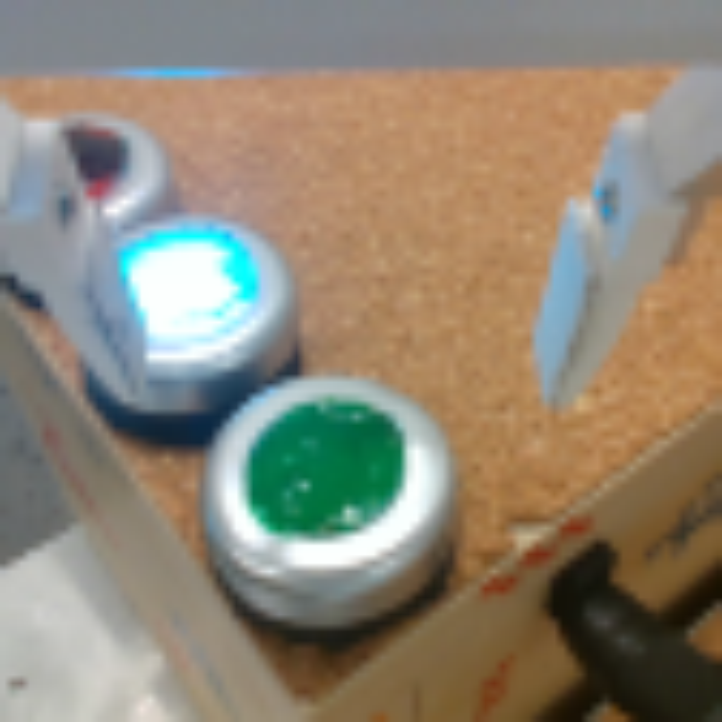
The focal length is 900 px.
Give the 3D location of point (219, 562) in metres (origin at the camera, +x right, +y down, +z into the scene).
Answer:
(-0.039, 0.052, 0.236)

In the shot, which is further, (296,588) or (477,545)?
(477,545)

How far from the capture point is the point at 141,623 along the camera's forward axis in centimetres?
69.8

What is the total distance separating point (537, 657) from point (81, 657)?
0.43 metres

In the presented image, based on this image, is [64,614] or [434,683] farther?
[64,614]

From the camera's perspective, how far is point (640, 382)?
0.976 feet

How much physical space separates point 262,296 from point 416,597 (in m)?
0.10

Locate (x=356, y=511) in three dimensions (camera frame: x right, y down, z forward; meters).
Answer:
(-0.003, 0.037, 0.226)

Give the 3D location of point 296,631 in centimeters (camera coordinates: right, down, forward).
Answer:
(-1.9, 7.0, 23.4)

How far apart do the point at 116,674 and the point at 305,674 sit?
49.1 centimetres

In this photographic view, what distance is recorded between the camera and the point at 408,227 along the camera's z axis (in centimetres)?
34.9

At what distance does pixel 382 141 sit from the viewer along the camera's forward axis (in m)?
0.38

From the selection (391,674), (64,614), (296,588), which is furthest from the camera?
(64,614)

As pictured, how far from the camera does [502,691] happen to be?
37.2 centimetres

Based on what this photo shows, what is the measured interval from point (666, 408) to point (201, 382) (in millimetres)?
147

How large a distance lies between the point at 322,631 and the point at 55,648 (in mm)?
530

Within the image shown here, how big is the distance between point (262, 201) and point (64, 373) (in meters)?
0.10

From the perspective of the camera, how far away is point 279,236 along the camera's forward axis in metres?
0.35

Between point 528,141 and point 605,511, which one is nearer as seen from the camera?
point 605,511

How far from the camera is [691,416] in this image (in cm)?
29.4

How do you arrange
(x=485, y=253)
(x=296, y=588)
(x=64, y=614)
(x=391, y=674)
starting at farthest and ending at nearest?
(x=64, y=614)
(x=485, y=253)
(x=391, y=674)
(x=296, y=588)

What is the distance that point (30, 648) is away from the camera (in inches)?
27.17

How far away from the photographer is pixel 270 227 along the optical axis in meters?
0.35
